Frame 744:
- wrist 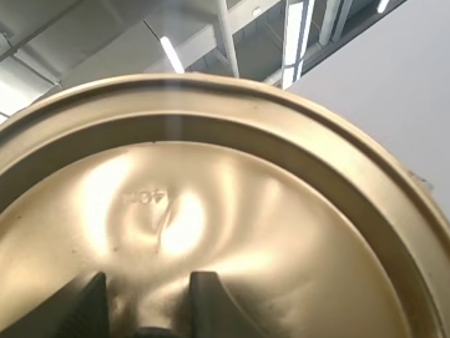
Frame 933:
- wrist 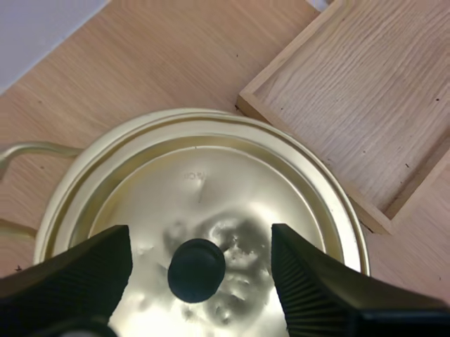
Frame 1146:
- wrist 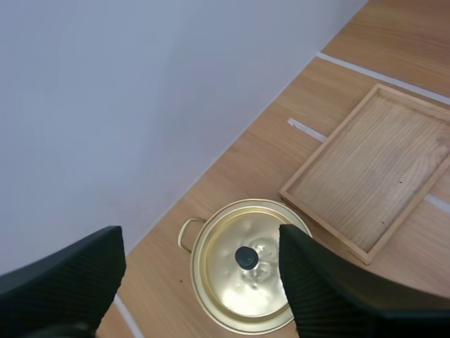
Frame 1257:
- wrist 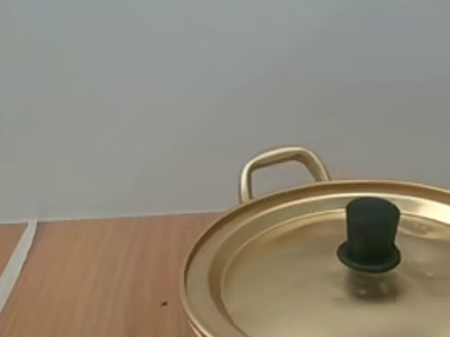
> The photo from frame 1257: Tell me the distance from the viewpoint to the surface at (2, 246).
around 47.2 cm
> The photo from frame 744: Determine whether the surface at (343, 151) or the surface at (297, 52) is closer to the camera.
the surface at (343, 151)
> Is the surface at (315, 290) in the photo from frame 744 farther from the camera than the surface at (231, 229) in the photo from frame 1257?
no
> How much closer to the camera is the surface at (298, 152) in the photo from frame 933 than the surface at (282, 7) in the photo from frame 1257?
27.7 cm
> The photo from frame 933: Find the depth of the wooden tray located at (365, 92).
around 23.7 cm
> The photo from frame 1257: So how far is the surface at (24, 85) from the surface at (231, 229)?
around 21.0 cm
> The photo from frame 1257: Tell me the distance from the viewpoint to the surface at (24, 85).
around 46.0 cm
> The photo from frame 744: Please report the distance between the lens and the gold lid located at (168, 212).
around 13.8 cm
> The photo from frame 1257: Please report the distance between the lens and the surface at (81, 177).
around 48.8 cm
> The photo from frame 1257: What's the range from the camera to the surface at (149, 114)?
around 46.7 cm
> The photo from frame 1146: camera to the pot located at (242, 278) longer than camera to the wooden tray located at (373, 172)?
no
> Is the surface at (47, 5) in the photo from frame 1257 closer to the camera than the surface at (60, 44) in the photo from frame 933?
no
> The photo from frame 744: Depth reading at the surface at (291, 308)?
around 13.5 cm
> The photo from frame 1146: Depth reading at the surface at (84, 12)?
around 25.4 cm
